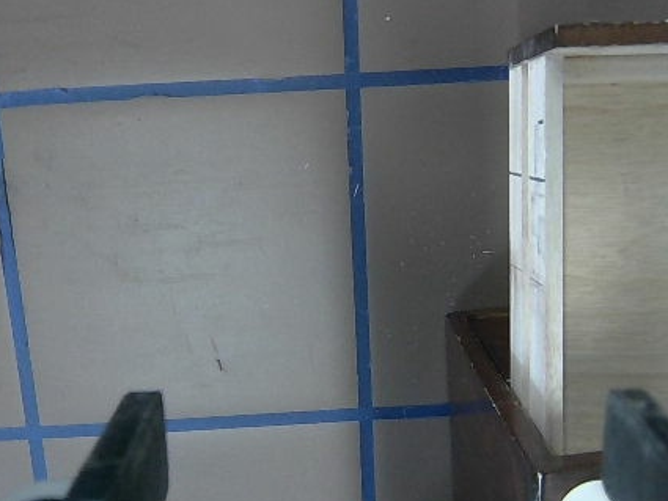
point 289,36 vs point 142,401 closest:
Point 142,401.
depth of point 271,266:
50.2 centimeters.
point 123,22 z-depth:
46.3 centimeters.
point 274,415/point 481,373 farther from lens:
Point 274,415.
